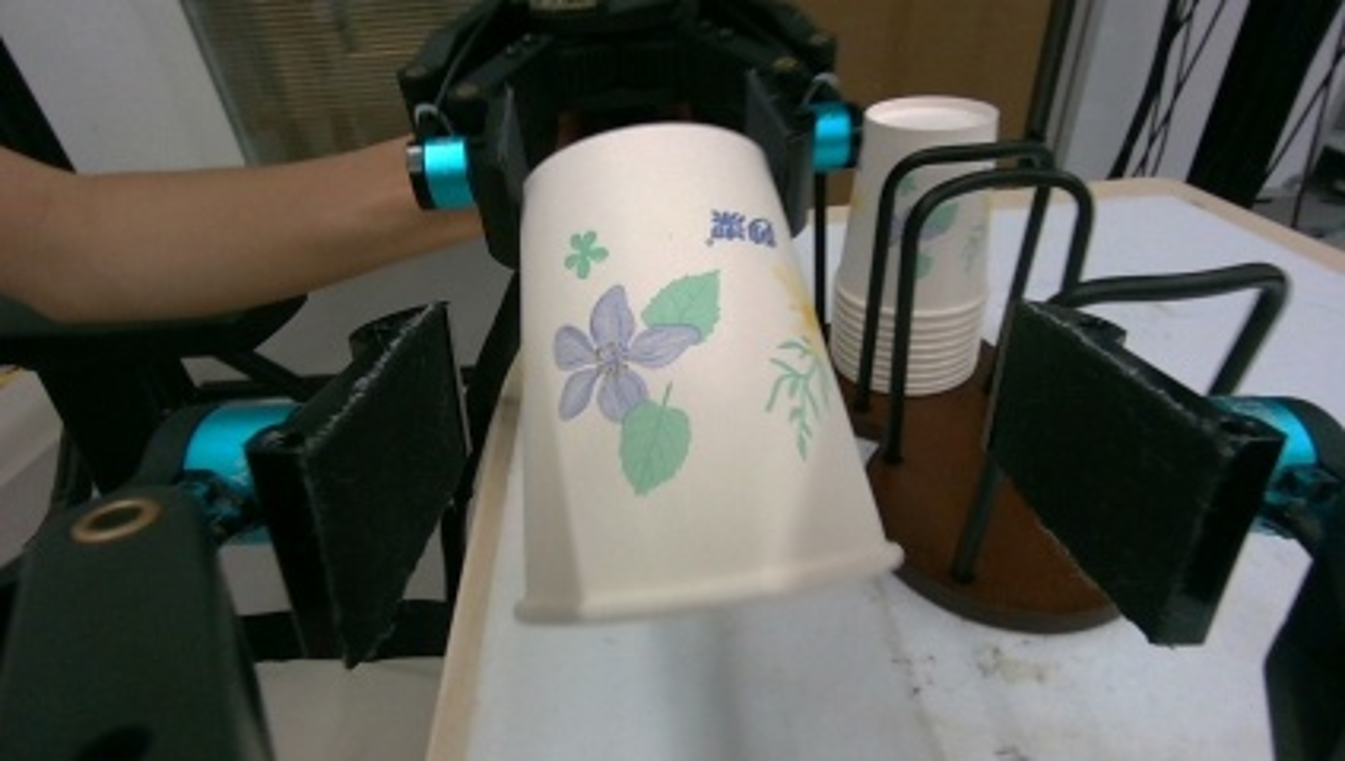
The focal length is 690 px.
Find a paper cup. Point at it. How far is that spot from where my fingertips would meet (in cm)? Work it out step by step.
Where the fingertips would meet: at (726, 420), depth ≈ 11.2 cm
Paper cup: at (699, 499), depth ≈ 10.4 cm
Ahead = object depth - fingertip depth = 10.4 - 11.2 = -0.8 cm
Right of the fingertips ≈ -0.5 cm
Down from the fingertips ≈ 1.2 cm
Total distance = sqrt(ahead^2 + right^2 + down^2) = sqrt((-0.8)^2 + (-0.5)^2 + 1.2^2) = 1.5 cm
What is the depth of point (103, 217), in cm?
34.1
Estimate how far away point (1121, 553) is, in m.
0.070
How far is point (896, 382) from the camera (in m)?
0.266
